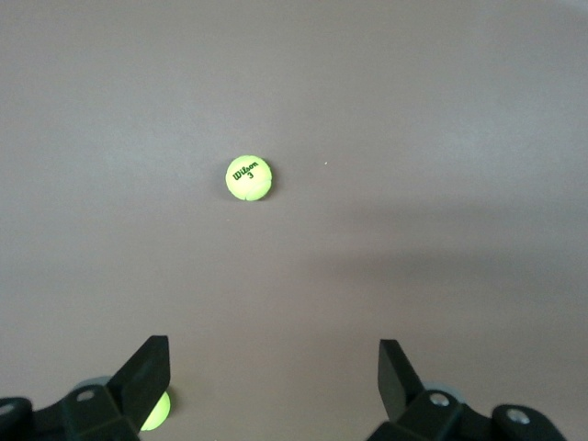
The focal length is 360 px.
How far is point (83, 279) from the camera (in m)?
0.597
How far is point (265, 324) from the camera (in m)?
0.610
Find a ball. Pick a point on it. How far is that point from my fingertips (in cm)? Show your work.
Where the fingertips would meet: at (274, 359), depth ≈ 16.4 cm
Ball: at (248, 177), depth ≈ 51.7 cm
Forward = object depth − fingertip depth = 51.7 − 16.4 = 35.3 cm
Right of the fingertips ≈ -6.0 cm
Down from the fingertips ≈ -13.0 cm
Distance = √(forward² + right² + down²) = √(35.3² + (-6.0)² + (-13.0)²) = 38.1 cm
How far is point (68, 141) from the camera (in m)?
0.566
